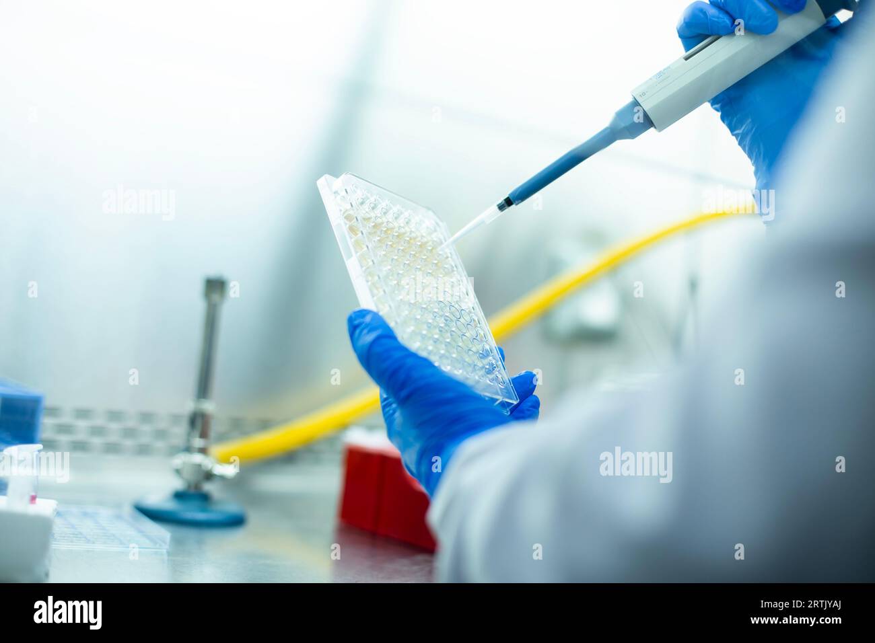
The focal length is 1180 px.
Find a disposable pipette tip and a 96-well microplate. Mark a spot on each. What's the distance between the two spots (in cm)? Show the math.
Disposable pipette tip: pixel (475, 224), depth ≈ 60.9 cm
96-well microplate: pixel (414, 281), depth ≈ 55.3 cm
Gap in the image plane ≈ 4.3 cm
Depth gap = 60.9 - 55.3 = 5.6 cm
Distance = √(gap in the image plane² + depth gap²) = √(4.3² + 5.6²) = 7.1 cm
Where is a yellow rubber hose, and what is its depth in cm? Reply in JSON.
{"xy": [501, 330], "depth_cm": 91.6}
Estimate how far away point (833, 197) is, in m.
0.39
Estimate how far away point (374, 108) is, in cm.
90.7
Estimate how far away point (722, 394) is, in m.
0.39
